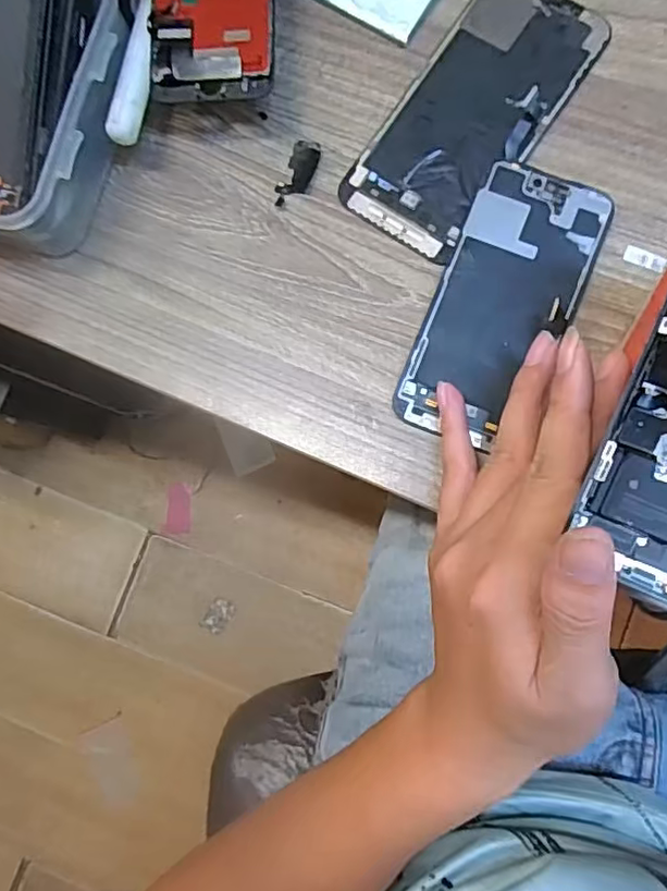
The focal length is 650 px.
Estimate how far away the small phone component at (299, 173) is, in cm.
34.3
